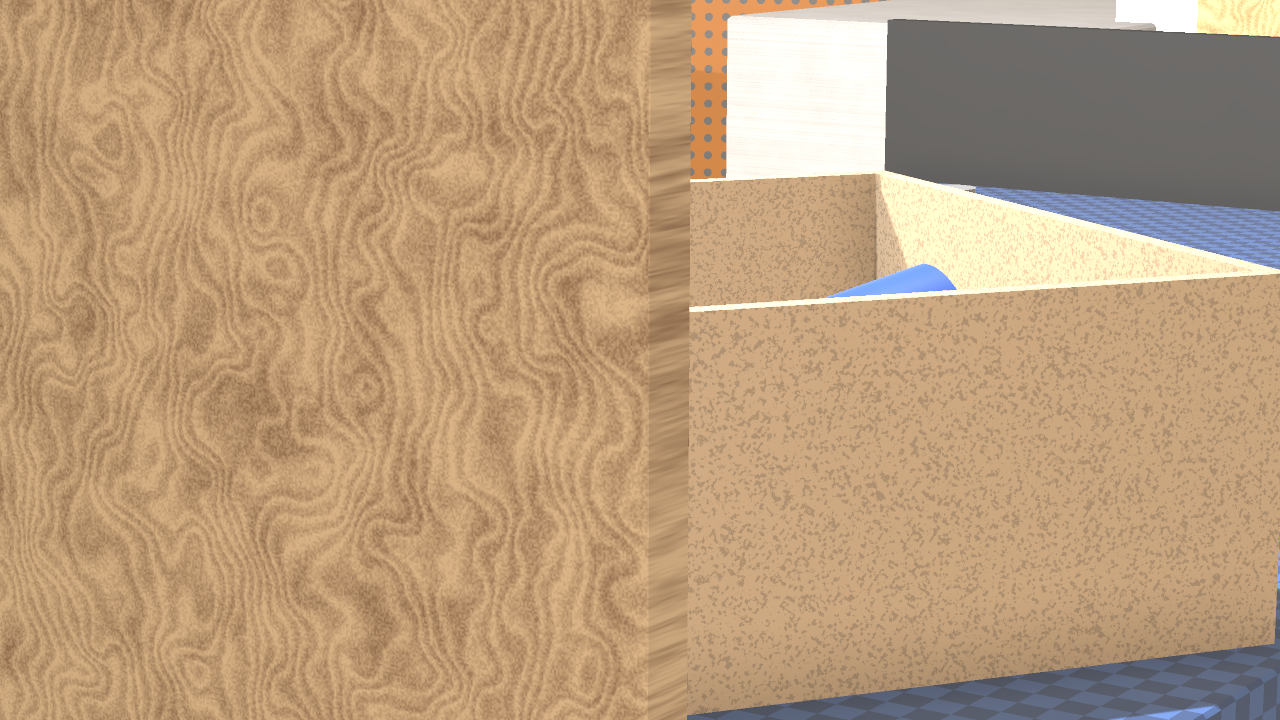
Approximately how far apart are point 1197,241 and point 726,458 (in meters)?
1.439

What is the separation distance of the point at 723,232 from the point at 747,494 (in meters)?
0.422

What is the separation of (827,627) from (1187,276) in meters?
0.224

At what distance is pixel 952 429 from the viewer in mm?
1191

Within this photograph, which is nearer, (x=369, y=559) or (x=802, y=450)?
(x=369, y=559)

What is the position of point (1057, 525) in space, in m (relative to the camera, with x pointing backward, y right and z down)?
(-1.219, 0.181, 0.072)

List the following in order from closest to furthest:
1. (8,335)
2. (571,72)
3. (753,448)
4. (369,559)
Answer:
(571,72) < (369,559) < (8,335) < (753,448)

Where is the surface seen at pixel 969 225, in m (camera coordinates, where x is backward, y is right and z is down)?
(-1.492, 0.175, -0.071)

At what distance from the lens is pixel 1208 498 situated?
4.086 feet

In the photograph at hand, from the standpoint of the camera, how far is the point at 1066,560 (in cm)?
122.3

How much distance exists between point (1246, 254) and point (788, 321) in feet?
4.474

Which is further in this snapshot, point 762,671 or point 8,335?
point 762,671

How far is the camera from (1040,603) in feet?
4.010

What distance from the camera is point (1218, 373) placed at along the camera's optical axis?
1.236 m

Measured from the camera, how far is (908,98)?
9.580 ft

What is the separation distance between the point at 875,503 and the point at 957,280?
13.73 inches

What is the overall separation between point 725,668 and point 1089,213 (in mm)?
1591

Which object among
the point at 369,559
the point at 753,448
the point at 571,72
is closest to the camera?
the point at 571,72

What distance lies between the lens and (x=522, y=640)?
821 millimetres

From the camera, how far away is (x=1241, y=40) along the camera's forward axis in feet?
8.866

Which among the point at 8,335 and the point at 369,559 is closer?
the point at 369,559

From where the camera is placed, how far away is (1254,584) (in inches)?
49.72

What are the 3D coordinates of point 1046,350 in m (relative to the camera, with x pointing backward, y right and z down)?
(-1.201, 0.174, -0.004)
